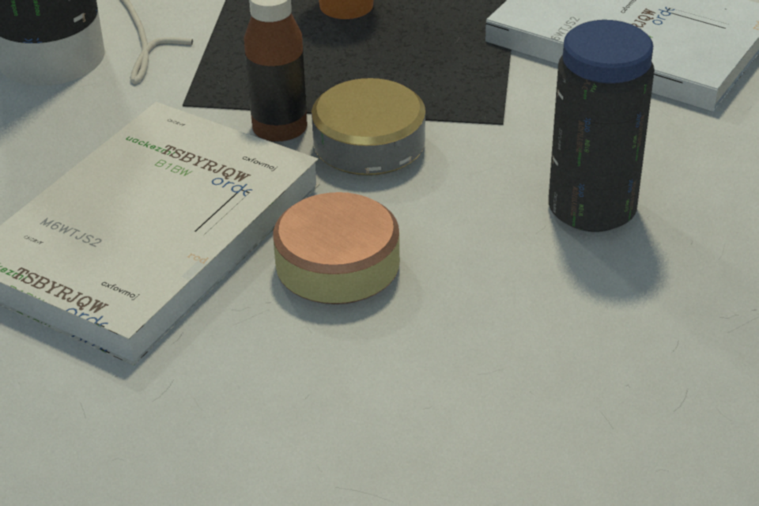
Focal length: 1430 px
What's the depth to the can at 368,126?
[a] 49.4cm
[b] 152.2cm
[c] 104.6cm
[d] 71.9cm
[c] 104.6cm
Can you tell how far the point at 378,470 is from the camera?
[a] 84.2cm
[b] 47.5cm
[a] 84.2cm
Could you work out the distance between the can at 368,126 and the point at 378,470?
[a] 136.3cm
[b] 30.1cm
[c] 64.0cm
[b] 30.1cm
